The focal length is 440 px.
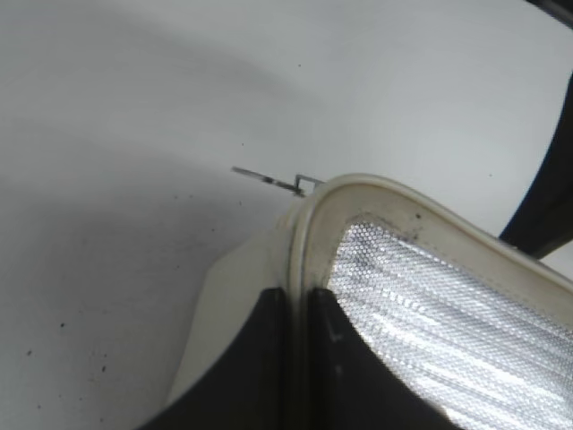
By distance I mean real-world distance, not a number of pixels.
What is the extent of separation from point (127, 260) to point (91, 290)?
0.02m

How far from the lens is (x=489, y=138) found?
35.2 cm

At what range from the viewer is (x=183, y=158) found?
28.0cm

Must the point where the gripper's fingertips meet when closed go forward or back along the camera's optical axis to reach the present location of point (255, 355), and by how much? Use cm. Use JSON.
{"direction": "back", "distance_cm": 3.6}

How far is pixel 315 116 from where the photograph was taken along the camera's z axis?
31.5 cm

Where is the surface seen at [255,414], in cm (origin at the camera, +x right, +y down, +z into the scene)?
(-0.5, 3.2, 6.6)

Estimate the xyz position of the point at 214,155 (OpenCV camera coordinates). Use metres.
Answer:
(-0.047, -0.029, 0.285)

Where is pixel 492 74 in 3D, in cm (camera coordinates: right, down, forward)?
(17.3, -10.6, 37.4)

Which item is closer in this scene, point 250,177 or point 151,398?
point 151,398

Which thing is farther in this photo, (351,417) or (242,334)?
(242,334)

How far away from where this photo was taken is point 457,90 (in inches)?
14.11

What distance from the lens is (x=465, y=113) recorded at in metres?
0.35

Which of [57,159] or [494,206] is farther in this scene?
[494,206]

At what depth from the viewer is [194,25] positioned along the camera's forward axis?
0.31 metres

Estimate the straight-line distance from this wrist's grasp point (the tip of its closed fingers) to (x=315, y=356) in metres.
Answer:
0.03

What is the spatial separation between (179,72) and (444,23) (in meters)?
0.23

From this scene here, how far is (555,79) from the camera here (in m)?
0.39

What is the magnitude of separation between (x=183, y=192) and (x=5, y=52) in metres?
0.14

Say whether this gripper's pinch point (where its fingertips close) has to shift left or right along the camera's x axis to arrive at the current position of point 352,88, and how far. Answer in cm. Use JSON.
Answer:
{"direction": "right", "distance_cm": 4.6}

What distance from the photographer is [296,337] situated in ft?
0.35

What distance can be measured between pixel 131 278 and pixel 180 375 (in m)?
0.06

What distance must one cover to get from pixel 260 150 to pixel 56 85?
0.428 ft

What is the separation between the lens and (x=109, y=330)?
240 mm

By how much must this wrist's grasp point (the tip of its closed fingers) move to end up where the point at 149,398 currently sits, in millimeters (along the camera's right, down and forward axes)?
(-75, 70, 116)

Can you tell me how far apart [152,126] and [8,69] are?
8.9 centimetres

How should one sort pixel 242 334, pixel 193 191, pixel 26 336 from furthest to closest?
pixel 193 191
pixel 26 336
pixel 242 334

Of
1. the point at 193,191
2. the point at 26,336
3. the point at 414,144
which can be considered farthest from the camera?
the point at 414,144
